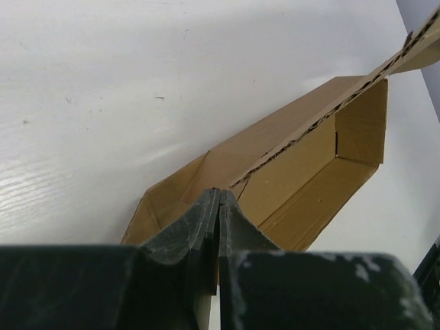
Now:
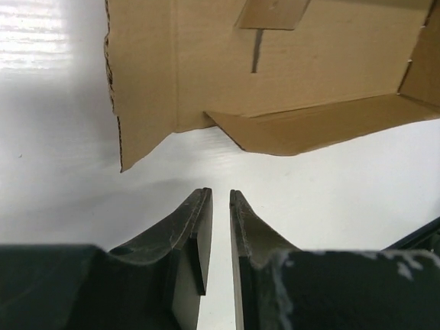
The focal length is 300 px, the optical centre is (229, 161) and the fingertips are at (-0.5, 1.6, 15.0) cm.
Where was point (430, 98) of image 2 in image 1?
[361, 157]
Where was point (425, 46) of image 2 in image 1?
[341, 119]
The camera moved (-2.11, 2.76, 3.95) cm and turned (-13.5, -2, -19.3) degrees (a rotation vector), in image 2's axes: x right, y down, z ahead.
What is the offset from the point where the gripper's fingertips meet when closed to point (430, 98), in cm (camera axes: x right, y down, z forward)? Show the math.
In image 1: (361, 157)
Lens distortion: small
Without the rotation = (361, 157) rotated by (13.5, 2, 19.3) degrees = (381, 133)
Shift in x = 381 - 430 = -49 px
Pixels from centre = 381 - 229 = 152 px
Depth = (focal length · move right - pixels from centre · move ahead) / shift = (300 · (-2.11) - 152 · 3.95) / (-49) = (-633 - 600.4) / (-49) = -1233.4 / (-49) = 25.2 cm
Right of the camera ≈ 17.2 cm
Down from the camera ≈ -5.3 cm
Offset = (right, down, depth) - fingertips = (17.2, -5.3, 25.2) - (-0.5, 1.6, 15.0) = (17.7, -6.9, 10.2) cm
Would closing now pinch that exact spot? no
